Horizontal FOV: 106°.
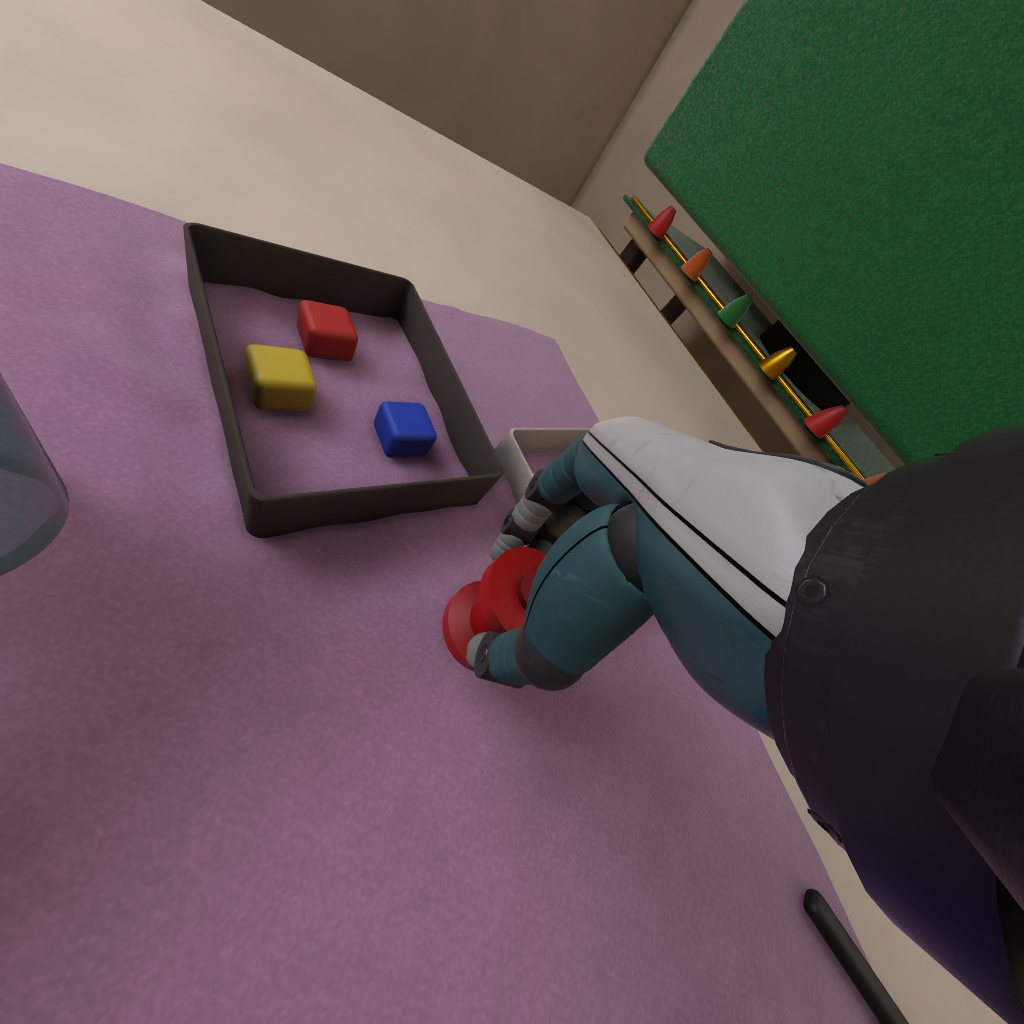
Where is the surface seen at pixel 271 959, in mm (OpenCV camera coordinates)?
(-87, 162, 140)

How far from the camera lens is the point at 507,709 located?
0.231m

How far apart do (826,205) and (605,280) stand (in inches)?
14.56

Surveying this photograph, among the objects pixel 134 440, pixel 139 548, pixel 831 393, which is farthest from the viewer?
pixel 831 393

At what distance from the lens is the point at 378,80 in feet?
3.908

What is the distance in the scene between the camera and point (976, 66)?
522 mm

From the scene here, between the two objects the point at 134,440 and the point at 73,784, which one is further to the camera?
the point at 134,440

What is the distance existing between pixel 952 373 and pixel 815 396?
11.37 inches

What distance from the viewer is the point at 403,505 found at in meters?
0.239

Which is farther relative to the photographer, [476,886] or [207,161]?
[207,161]

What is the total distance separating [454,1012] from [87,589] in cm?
23.2

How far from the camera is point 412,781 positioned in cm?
18.9

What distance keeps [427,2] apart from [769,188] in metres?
1.177

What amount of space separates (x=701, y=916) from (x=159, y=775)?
297 millimetres

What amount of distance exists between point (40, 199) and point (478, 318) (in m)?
0.323

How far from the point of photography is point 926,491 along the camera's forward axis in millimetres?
41

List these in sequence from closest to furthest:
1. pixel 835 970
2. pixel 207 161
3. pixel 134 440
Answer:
pixel 134 440 → pixel 835 970 → pixel 207 161

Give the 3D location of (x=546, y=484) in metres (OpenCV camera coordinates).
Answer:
(0.015, -0.012, 0.165)

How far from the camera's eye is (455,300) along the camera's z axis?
0.434 metres

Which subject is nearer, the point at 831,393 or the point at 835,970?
the point at 835,970

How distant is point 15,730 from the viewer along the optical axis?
13.6cm

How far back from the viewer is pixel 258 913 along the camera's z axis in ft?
0.471

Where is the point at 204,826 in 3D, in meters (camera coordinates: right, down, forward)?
(-0.118, 0.120, 0.147)
